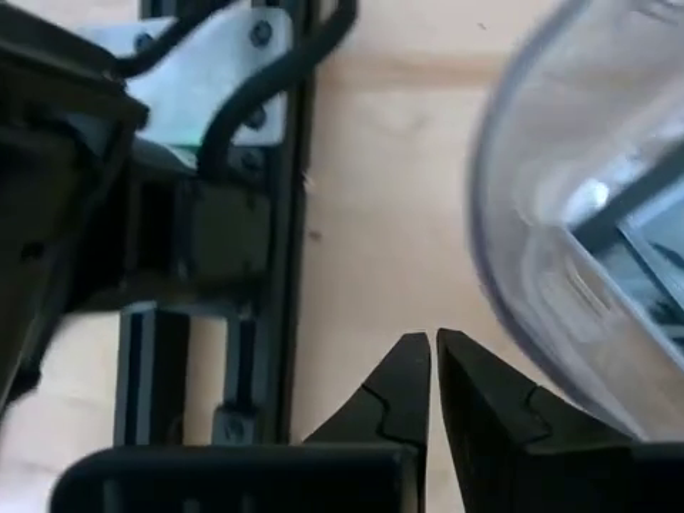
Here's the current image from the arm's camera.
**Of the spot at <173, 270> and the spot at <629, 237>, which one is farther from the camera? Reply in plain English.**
Given the spot at <629, 237> and the spot at <173, 270>, the farther one from the lens is the spot at <629, 237>.

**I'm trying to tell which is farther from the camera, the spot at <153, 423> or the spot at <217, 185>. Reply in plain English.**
Comparing how far the spot at <153, 423> and the spot at <217, 185> are from the camera, the farther is the spot at <153, 423>.

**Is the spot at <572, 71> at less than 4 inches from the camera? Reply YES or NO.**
NO.

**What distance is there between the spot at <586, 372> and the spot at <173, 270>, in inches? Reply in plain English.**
Taking depth into account, the spot at <586, 372> and the spot at <173, 270> are 5.4 inches apart.

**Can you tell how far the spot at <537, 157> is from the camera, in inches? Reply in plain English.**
The spot at <537, 157> has a depth from the camera of 6.4 inches.

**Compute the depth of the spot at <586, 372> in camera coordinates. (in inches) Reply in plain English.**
The depth of the spot at <586, 372> is 6.0 inches.

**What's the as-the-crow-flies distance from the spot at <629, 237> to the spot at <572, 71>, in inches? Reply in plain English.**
The distance of the spot at <629, 237> from the spot at <572, 71> is about 2.5 inches.

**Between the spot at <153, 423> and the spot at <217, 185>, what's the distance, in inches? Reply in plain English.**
The spot at <217, 185> lies at a distance from the spot at <153, 423> of about 5.4 inches.

